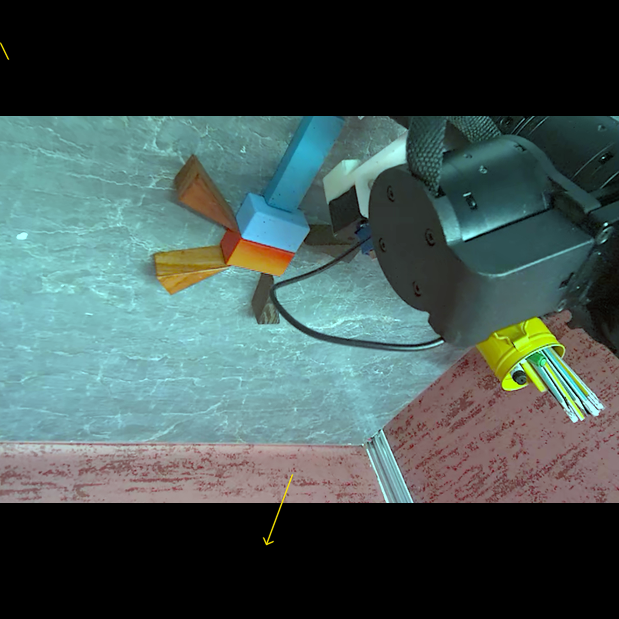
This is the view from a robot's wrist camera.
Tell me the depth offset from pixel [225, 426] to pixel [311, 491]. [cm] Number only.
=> 13.3
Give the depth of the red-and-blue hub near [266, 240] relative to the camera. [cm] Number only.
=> 38.2
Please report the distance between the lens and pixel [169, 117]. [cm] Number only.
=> 30.4
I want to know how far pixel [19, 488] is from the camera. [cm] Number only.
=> 52.3
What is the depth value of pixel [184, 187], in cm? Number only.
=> 32.3
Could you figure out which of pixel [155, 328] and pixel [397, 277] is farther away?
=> pixel [155, 328]
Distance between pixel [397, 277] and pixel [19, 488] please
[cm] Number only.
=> 53.4
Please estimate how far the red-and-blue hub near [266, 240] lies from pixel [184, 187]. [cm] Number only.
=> 8.7
